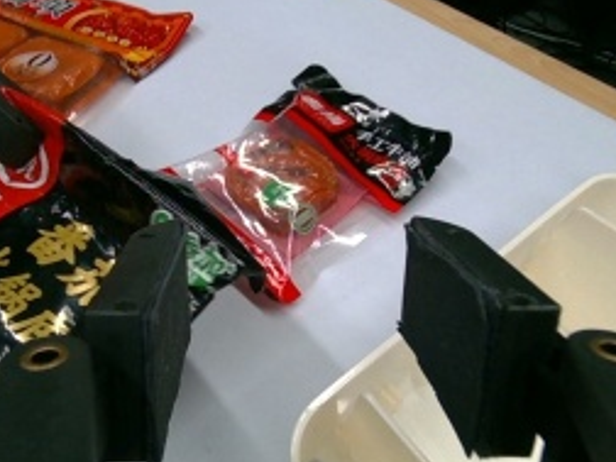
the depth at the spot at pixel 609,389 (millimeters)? 64 mm
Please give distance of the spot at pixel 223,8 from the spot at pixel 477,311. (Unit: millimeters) 432 mm
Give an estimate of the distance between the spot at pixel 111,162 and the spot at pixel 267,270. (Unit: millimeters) 94 mm
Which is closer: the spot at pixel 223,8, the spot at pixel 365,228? The spot at pixel 365,228
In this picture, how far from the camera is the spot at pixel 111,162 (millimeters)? 206 mm
